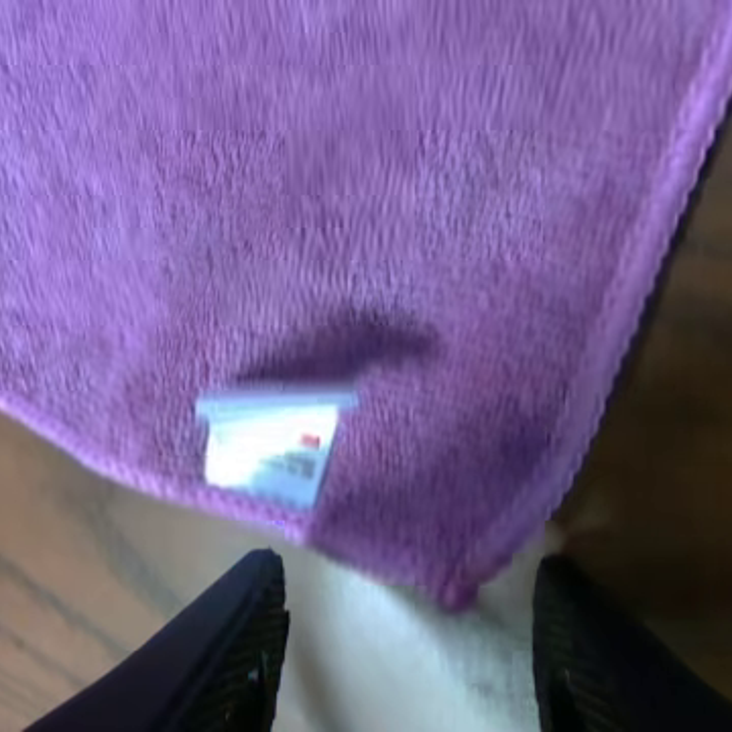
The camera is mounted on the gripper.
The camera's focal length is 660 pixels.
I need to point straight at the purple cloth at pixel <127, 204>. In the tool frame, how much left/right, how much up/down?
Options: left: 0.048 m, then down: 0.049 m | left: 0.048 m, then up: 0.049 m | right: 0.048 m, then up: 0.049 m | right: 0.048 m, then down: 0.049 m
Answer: left: 0.048 m, then up: 0.049 m
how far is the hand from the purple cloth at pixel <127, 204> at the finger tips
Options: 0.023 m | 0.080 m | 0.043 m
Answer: 0.080 m
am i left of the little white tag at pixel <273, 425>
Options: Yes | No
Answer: No
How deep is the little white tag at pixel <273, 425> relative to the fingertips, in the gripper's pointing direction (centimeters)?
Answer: 1.7 cm.
